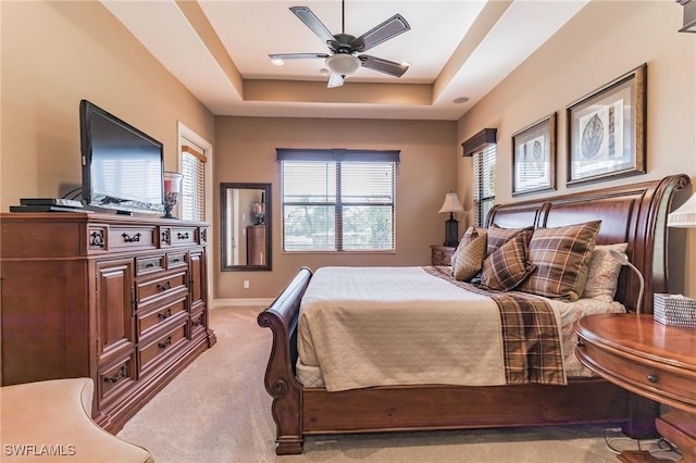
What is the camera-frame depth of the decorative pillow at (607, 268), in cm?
186.7
